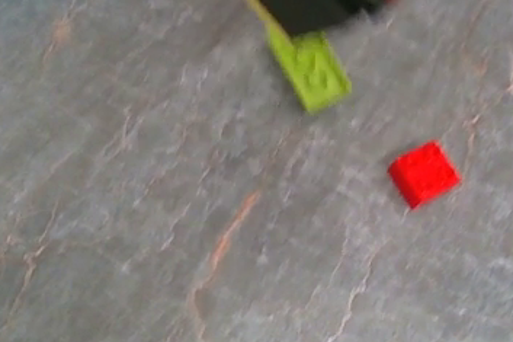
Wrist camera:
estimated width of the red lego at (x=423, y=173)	4 cm.
